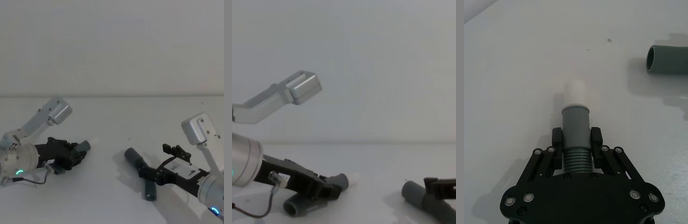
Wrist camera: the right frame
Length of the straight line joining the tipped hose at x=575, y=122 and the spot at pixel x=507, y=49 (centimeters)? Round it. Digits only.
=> 14
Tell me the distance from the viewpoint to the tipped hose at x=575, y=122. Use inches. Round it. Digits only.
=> 7
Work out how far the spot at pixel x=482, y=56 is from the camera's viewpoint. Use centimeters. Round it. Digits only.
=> 23
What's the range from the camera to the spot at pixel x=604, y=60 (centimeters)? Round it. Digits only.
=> 23
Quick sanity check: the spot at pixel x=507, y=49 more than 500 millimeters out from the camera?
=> No.
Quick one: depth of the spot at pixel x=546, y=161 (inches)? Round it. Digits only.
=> 6
